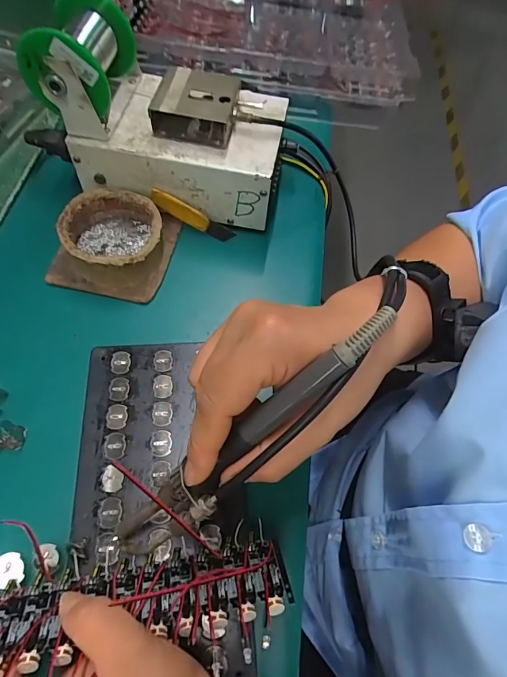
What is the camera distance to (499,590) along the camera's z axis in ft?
0.56

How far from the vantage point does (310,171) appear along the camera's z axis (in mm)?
441

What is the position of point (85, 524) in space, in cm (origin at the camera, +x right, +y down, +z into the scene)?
(-10.6, 11.7, 26.2)

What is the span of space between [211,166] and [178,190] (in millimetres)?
44

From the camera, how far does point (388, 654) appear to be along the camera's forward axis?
24.2 cm

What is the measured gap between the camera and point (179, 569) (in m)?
0.25

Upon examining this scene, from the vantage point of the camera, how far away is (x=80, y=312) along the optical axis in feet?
1.16

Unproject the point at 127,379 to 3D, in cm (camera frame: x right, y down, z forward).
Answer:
(-9.4, 3.0, 31.0)

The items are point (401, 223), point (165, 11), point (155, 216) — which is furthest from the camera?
point (401, 223)

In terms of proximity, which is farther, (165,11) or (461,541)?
(165,11)

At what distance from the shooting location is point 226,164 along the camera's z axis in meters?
0.35

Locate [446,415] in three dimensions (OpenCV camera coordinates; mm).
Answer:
(98, 39, 211)

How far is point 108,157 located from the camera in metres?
0.35

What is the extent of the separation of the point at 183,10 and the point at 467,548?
25.36 inches

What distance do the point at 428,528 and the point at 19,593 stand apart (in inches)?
8.91

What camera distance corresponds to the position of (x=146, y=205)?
0.37 m

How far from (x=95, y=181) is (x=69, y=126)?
0.158ft

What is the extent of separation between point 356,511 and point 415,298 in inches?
7.02

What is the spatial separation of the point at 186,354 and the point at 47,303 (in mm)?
134

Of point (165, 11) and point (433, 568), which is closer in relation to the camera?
point (433, 568)

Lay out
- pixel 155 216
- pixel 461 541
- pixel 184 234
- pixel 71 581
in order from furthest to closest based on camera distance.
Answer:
pixel 184 234 → pixel 155 216 → pixel 71 581 → pixel 461 541

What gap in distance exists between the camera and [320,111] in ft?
1.59
